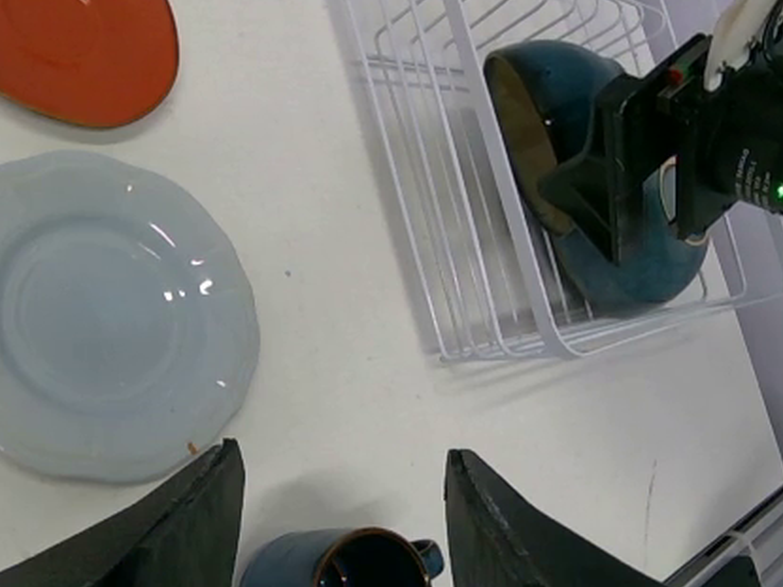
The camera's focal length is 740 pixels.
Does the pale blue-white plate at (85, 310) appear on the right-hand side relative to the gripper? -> no
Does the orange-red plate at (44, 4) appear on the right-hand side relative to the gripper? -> no
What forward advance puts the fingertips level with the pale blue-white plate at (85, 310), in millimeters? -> Around 150 mm to go.
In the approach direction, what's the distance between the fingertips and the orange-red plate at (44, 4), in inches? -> Approx. 10.7 in.
